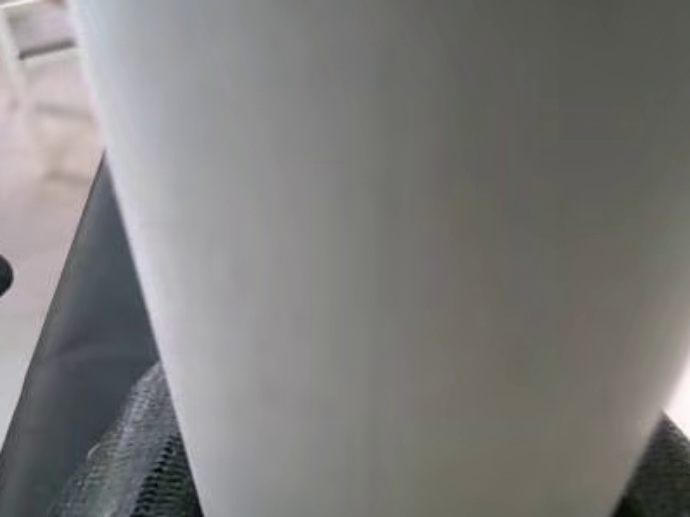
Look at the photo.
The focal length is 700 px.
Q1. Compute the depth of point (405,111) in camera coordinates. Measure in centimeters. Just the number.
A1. 4.2

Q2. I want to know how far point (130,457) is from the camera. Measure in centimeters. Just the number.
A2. 6.2

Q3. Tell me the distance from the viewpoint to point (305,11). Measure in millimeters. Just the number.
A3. 40

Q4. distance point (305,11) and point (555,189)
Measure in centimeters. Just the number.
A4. 1.9

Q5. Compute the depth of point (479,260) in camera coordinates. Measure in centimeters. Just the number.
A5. 4.8

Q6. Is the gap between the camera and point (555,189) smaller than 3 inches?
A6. Yes

